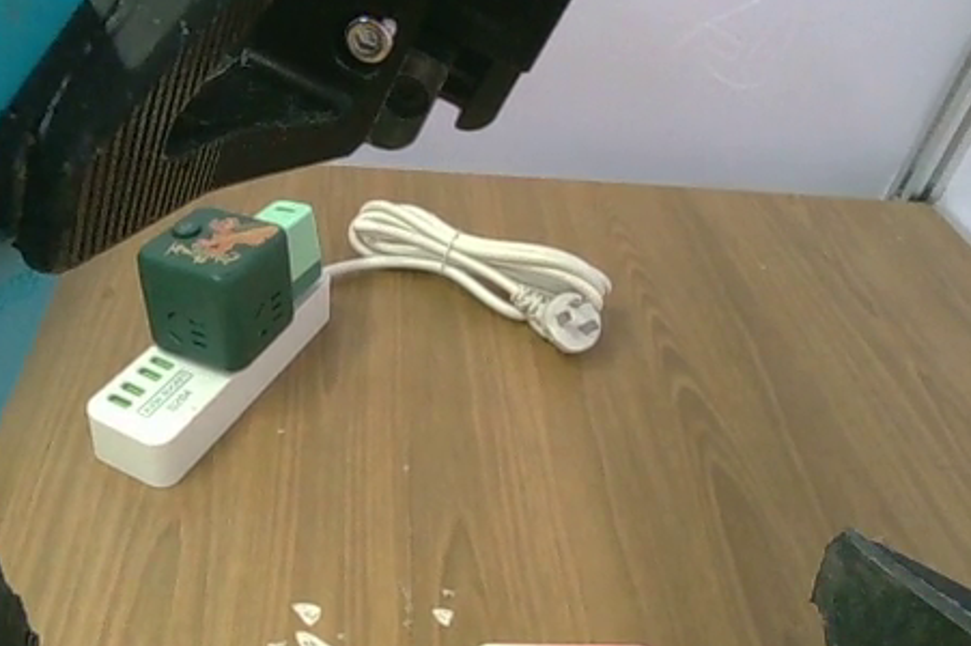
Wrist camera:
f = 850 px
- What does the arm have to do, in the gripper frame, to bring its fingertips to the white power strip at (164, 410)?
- 0.121 meters left, then 0.148 meters down, then 0.264 meters forward.
